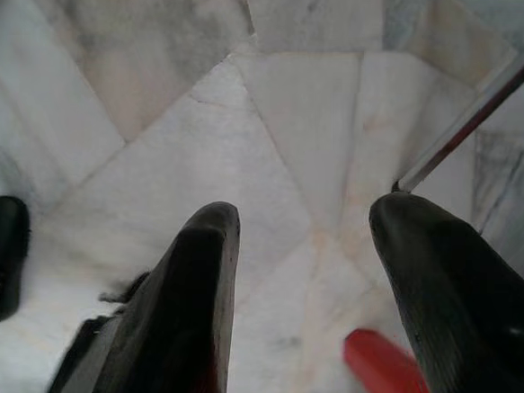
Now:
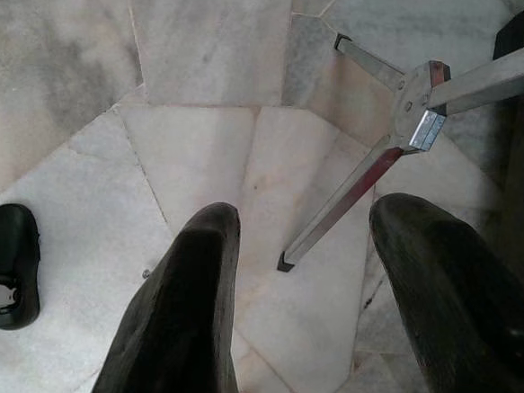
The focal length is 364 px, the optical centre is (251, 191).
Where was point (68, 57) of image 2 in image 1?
[184, 11]
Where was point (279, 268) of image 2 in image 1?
hidden
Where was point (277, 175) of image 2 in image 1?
[384, 116]
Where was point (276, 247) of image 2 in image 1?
[387, 184]
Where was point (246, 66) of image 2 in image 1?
[349, 12]
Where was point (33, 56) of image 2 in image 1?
[152, 12]
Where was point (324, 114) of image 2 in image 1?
[424, 55]
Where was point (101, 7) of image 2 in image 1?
out of view
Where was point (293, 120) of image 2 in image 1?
[395, 62]
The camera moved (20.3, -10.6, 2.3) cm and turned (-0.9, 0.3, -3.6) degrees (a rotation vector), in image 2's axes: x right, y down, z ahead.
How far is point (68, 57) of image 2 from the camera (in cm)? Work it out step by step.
Match in image 1: (184, 11)
Lens distortion: small
Without the rotation = (184, 11) rotated by (0.9, -0.3, 3.6) degrees = (193, 0)
Parallax in x = 193 − 68 = 125 px
Pixels from centre = 193 − 251 = -58 px
Depth = (focal length × move right − pixels from centre × move ahead) / parallax = (364 × 20.3 − (-58) × 2.3) / 125 = (7389.2 − (-133.4)) / 125 = 7522.6 / 125 = 60.2 cm
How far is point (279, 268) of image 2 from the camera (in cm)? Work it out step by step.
Match in image 1: hidden, so can't triangulate
Estimated depth ≈ 63.8 cm
